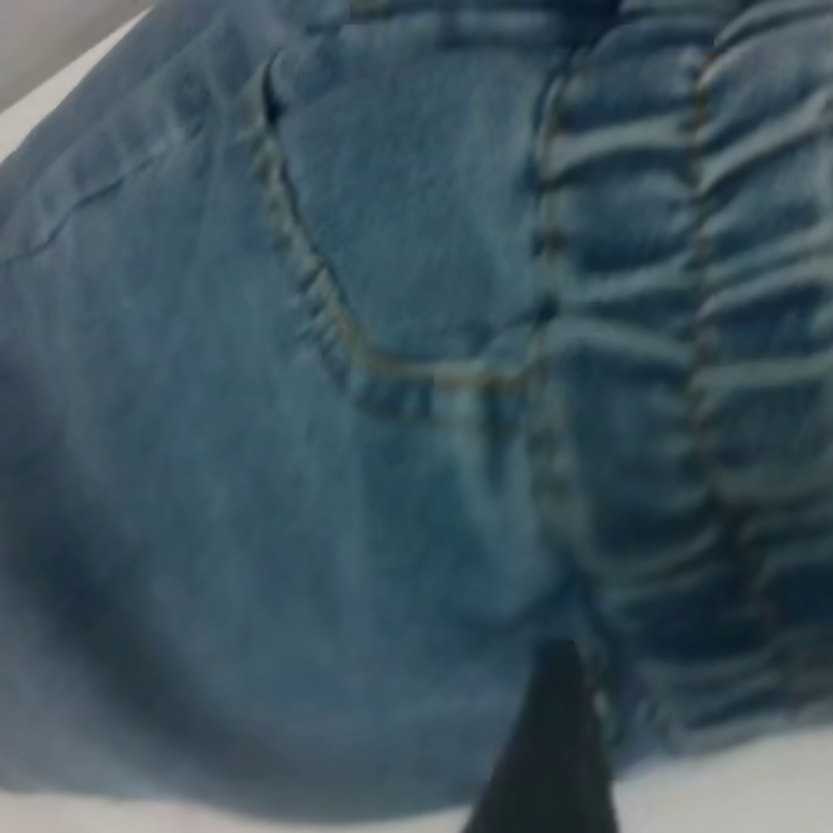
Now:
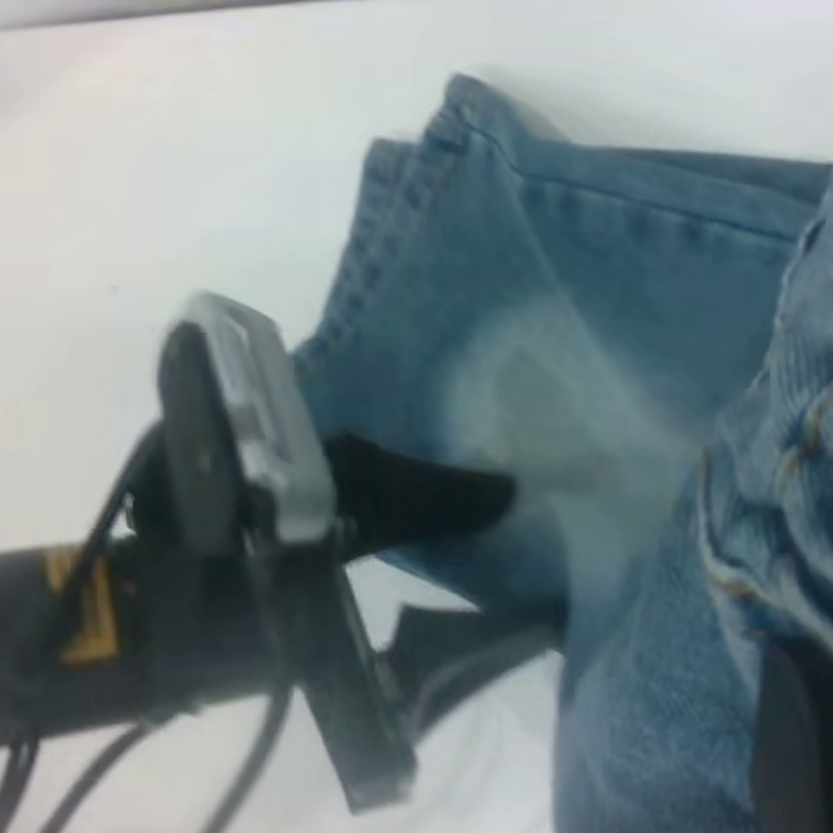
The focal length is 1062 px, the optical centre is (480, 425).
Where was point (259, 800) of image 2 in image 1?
out of view
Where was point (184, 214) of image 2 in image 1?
out of view
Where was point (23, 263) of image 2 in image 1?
out of view
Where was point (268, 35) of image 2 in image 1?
out of view
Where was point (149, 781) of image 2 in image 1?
out of view
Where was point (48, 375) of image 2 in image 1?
out of view
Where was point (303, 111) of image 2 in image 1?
out of view
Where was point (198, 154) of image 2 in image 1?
out of view
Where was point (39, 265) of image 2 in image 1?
out of view
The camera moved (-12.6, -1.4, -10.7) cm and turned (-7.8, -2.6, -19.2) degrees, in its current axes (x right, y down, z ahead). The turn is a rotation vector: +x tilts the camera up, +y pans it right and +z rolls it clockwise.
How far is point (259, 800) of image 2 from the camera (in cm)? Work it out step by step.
Match in image 1: out of view, so can't triangulate
Estimated depth ~ 51.8 cm
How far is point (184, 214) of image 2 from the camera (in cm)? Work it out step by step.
Match in image 1: out of view, so can't triangulate
Estimated depth ~ 66.1 cm
